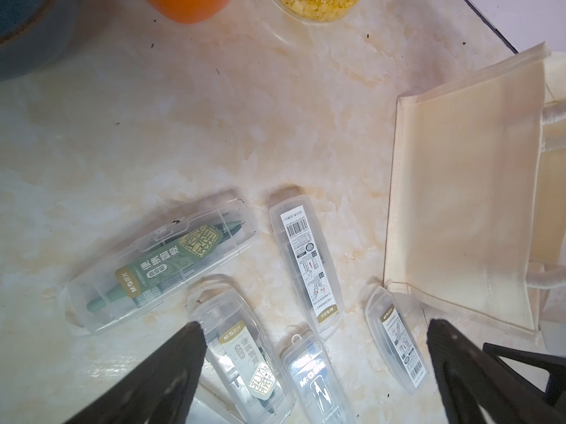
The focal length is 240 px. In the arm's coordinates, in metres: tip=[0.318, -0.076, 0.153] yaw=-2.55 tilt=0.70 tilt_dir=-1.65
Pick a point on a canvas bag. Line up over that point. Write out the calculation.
Canvas bag: pixel (493, 136)
Where the gripper would land: (243, 270)
Error right in the image ≈ 0.207 m
Error up in the image ≈ 0.116 m
Image right, in the arm's axes = (cos(yaw), sin(yaw)) = (cos(-2.55), sin(-2.55)) = (-0.830, -0.558)
Image up, in the arm's axes = (-sin(yaw), cos(yaw)) = (0.558, -0.830)
Move = error right × image right + error up × image up = 0.207 × (-0.830, -0.558) + 0.116 × (0.558, -0.830) = (-0.107, -0.212) m
Goal = tip + move = (0.318, -0.076) + (-0.107, -0.212) = (0.211, -0.288) m
Distance to move = √((-0.107)² + (-0.212)²) = 0.237 m
Lined up before moving (within 0.02 m)? 0.237 ≥ 0.02, so no
